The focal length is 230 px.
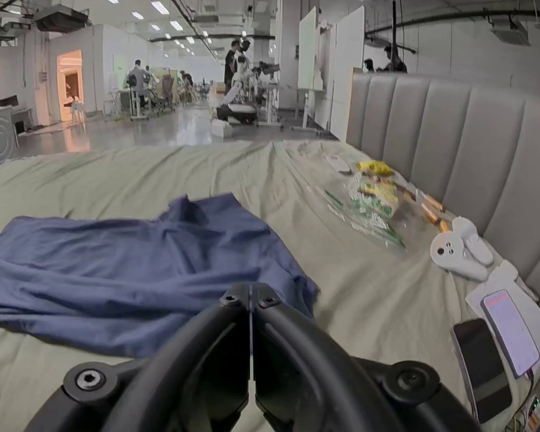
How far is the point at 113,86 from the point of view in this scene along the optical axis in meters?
5.119

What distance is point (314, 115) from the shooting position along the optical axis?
13.006 feet

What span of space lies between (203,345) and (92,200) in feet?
1.942

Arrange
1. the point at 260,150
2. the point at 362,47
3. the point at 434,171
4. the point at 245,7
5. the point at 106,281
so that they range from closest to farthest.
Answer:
the point at 106,281 → the point at 434,171 → the point at 260,150 → the point at 362,47 → the point at 245,7

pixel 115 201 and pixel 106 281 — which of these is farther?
pixel 115 201

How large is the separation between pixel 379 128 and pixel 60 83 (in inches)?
328.44

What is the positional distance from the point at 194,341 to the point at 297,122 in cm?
466.0

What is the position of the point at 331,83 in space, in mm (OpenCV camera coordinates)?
(974, -1974, 3031)

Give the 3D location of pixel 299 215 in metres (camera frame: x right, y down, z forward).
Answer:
(0.064, 0.000, 0.489)

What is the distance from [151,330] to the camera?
0.237 meters

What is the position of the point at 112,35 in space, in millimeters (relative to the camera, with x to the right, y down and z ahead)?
(-4725, -5306, 4300)

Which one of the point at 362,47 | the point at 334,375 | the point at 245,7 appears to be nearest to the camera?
the point at 334,375

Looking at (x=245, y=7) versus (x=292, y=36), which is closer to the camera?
(x=292, y=36)

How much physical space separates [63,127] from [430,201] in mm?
7203

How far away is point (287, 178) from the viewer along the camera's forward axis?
0.650m

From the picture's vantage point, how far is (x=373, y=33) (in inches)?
260.33

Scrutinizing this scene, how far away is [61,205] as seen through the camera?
1.414ft

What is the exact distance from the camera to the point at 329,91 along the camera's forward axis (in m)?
3.179

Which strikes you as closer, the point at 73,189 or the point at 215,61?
the point at 73,189

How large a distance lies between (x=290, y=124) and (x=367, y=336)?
422.2 centimetres

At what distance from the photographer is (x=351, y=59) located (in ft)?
7.387

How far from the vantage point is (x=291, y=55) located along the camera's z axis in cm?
469.0

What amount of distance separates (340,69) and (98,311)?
3.395 metres
